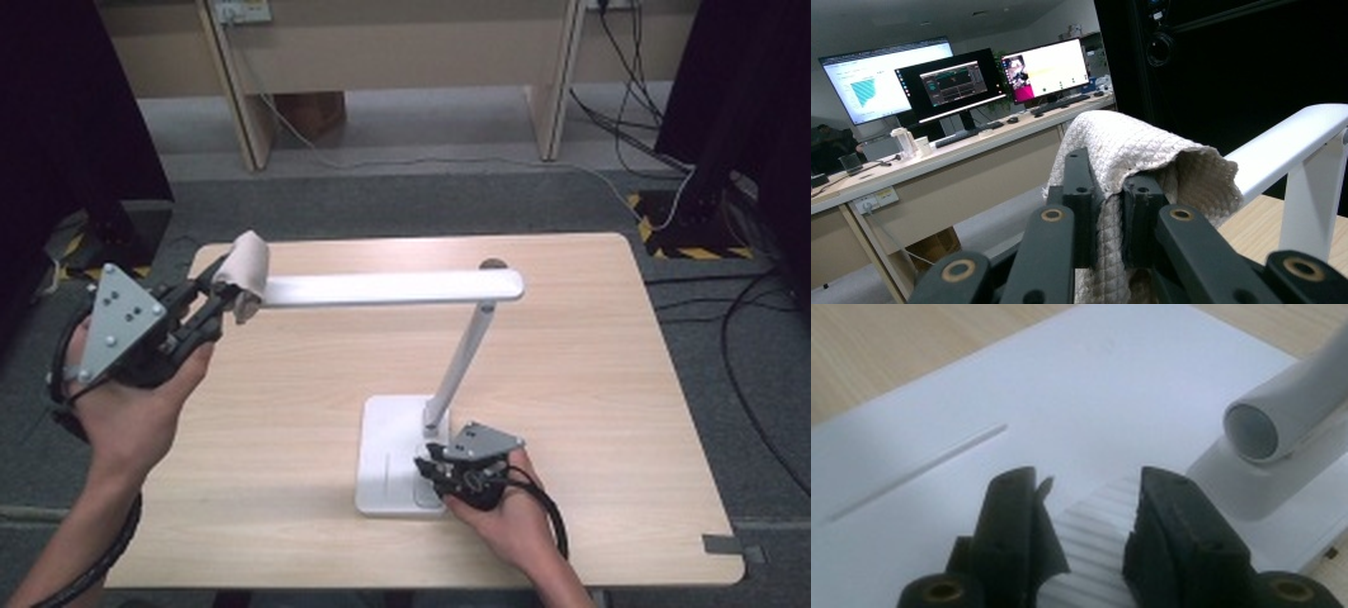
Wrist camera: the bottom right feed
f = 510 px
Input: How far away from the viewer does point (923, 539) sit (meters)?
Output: It's roughly 0.122 m from the lens.
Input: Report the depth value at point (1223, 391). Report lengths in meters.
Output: 0.161 m.
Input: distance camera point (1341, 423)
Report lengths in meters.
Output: Depth: 0.130 m.
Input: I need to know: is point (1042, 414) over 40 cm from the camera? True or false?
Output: False
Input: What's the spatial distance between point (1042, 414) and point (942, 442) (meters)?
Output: 0.031 m
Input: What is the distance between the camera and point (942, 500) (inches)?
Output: Roughly 5.1 in from the viewpoint.
